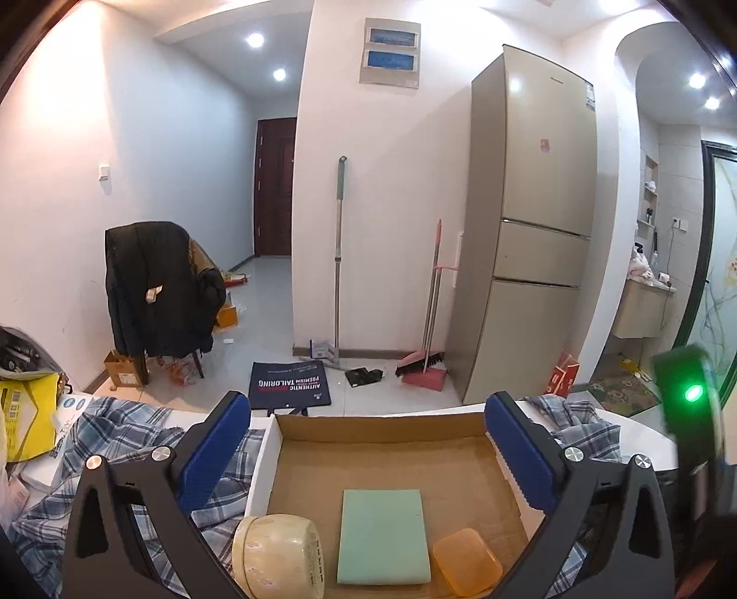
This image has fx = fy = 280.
Quick one: depth of the box at column 276, row 437 (feet)?
Answer:
0.8
Which is closer to where the photo was taken from, the spot at column 344, row 414 or the spot at column 247, row 465?
Answer:
spot at column 247, row 465
How far is the spot at column 458, row 201 from me, looking through this camera (feet)?
Answer:
4.7
In this photo, does the spot at column 184, row 162 lie less than 3 ft from the point the shot was taken from? (Y/N)
Answer:
N
Is the gap between the camera and the spot at column 486, row 168 smaller than 8 ft? (Y/N)
Answer:
Y
Which is nearer in depth, the spot at column 196, row 102 or the spot at column 244, row 90?
Answer:
spot at column 196, row 102
Measure how far the box at column 276, row 437 and the spot at column 344, row 414 are from each other. Answer in feet.
Answer:
3.7
